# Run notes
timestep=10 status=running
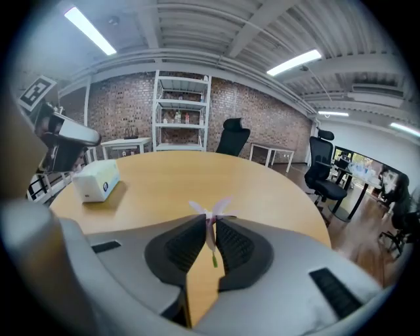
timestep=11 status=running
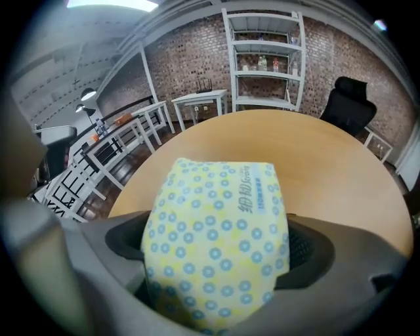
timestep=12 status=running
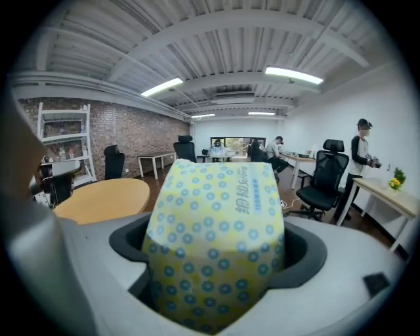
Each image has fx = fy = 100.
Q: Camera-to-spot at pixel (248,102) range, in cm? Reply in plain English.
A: About 332 centimeters from the camera.
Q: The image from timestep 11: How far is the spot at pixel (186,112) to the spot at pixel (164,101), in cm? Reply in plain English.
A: roughly 71 centimeters
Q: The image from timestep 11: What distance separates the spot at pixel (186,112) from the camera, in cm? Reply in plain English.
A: Around 228 centimeters.
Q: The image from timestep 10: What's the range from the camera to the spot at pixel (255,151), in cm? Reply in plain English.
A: 289 centimeters, roughly.
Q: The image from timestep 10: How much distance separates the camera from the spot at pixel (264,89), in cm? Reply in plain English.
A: Looks like 224 centimeters.
